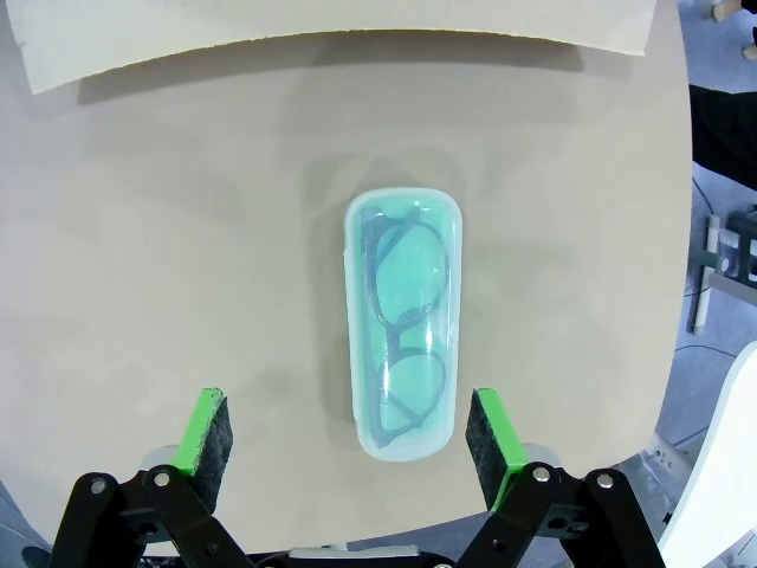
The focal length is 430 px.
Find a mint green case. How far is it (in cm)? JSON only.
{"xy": [403, 231], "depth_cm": 21.4}
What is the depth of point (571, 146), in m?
0.236
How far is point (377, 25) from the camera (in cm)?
16.4
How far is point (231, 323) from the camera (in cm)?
23.3
